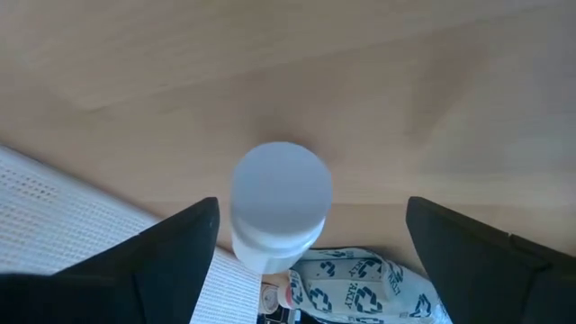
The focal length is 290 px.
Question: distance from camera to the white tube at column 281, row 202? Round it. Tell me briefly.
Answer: The white tube at column 281, row 202 sits about 10 centimetres away.

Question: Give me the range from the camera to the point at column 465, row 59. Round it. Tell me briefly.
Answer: Roughly 7 centimetres.

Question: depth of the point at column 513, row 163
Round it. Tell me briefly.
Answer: It's about 10 centimetres away.

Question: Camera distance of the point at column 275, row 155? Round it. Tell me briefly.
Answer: Around 11 centimetres.

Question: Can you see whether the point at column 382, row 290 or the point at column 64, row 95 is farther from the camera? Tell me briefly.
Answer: The point at column 382, row 290, I'd say.

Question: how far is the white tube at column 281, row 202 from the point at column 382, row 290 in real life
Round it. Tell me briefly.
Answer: Straight line: 14 centimetres.

